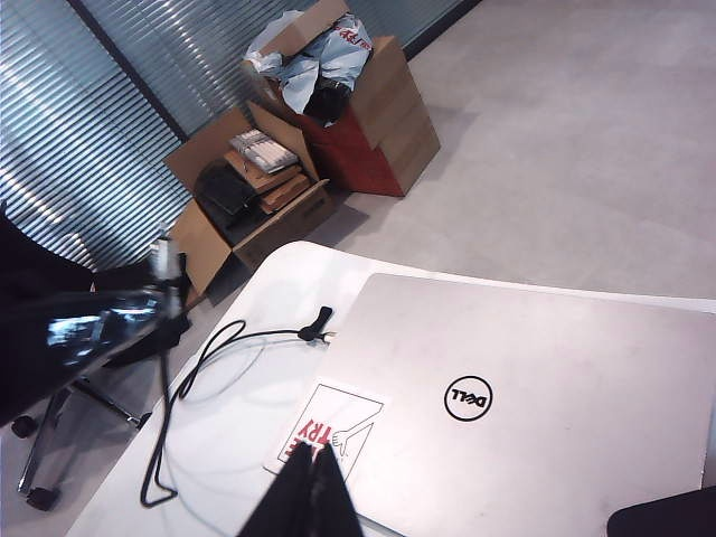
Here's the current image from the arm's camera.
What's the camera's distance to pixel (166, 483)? ~51cm
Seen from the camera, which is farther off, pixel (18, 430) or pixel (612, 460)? pixel (18, 430)
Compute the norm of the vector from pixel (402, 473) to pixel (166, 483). ~26cm
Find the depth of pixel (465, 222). ~159cm
